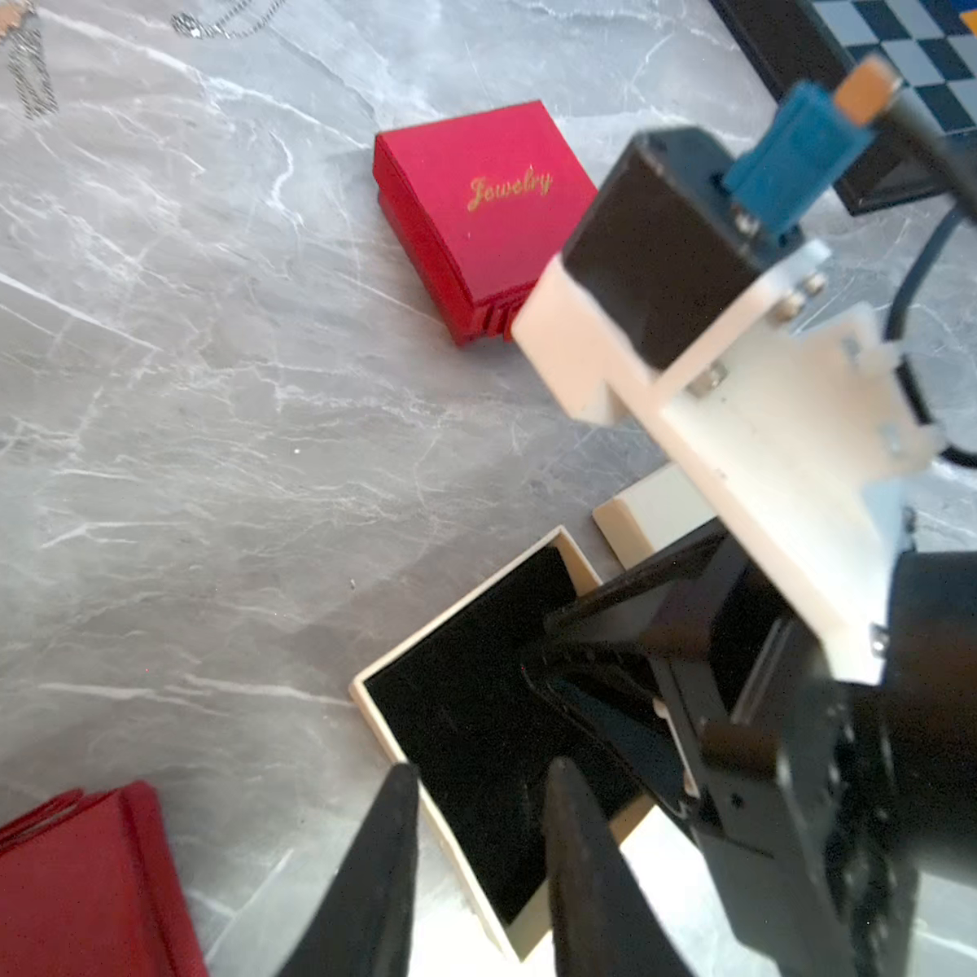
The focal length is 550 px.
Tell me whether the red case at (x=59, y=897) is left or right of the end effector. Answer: Left.
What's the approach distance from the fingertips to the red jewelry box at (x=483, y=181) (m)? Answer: Something like 0.196 m.
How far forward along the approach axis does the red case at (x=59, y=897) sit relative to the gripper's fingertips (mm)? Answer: I'd say 11 mm.
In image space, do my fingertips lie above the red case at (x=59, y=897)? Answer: Yes.
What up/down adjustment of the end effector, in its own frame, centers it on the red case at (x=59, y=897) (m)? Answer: Move 0.052 m down.
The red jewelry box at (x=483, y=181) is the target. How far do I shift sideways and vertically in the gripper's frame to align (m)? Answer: You'd move 0.001 m left and 0.089 m up.
